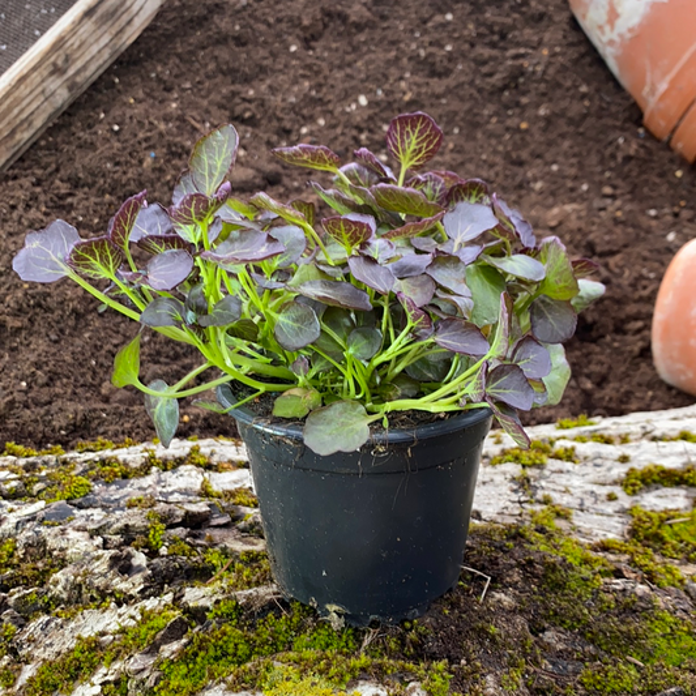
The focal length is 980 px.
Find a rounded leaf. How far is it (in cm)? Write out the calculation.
Location: (213, 158)
Endpoints: (199, 191), (230, 124)
Size in the image = sqrt((230 - 199)^2 + (191 - 124)^2) = 74 px
Physical size: about 3.4 cm
Depth = focal length * physical size / size in the image = 980 * 3.4 / 74 = 45.0 cm
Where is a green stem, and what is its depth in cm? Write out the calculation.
Location: (105, 298)
Endpoints: (69, 274), (139, 320)
Size in the image = sqrt((139 - 69)^2 + (320 - 274)^2) = 84 px
Physical size: about 3.8 cm
Depth = focal length * physical size / size in the image = 980 * 3.8 / 84 = 44.3 cm
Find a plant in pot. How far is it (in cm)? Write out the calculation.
Location: (342, 348)
Endpoints: (133, 196), (478, 462)
Size in the image = sqrt((478 - 133)^2 + (462 - 196)^2) = 436 px
Physical size: about 20.9 cm
Depth = focal length * physical size / size in the image = 980 * 20.9 / 436 = 47.0 cm
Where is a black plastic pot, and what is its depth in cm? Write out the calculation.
Location: (364, 513)
Endpoints: (260, 506), (466, 519)
Size in the image = sqrt((466 - 260)^2 + (519 - 506)^2) = 206 px
Physical size: about 10.3 cm
Depth = focal length * physical size / size in the image = 980 * 10.3 / 206 = 49.0 cm
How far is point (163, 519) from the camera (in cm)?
57.9
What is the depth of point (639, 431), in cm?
70.7
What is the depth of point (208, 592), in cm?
52.7
